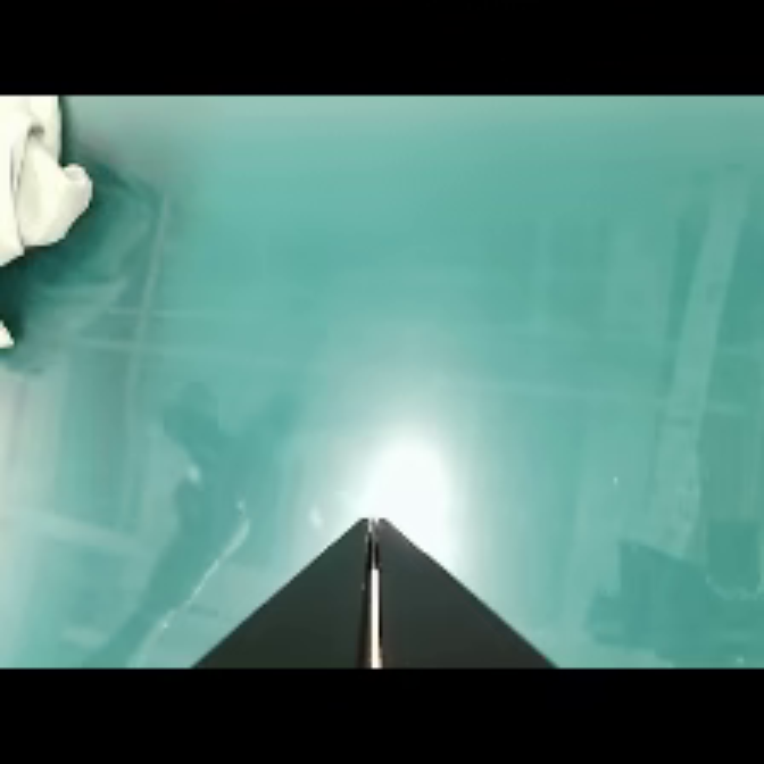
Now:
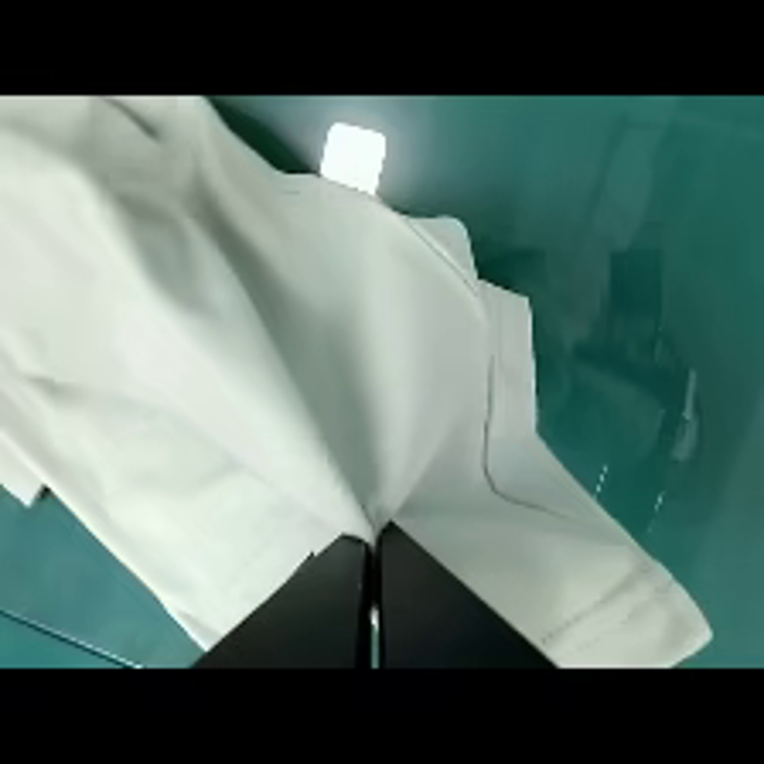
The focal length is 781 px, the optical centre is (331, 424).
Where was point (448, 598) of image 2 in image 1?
on the gripper
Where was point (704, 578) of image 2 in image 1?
out of view
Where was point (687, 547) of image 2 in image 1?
out of view
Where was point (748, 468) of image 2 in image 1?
out of view
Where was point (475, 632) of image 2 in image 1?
on the gripper
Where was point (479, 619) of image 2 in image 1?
on the gripper
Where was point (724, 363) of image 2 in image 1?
out of view
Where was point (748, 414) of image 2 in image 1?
out of view
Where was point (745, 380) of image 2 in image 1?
out of view
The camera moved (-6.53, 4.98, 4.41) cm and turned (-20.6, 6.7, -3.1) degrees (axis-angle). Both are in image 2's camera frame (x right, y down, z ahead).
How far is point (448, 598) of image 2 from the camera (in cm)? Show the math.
In image 1: it moves with the camera, so can't triangulate
Estimated depth ≈ 12.7 cm
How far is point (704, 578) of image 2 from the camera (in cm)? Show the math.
In image 1: out of view, so can't triangulate
Estimated depth ≈ 34.8 cm
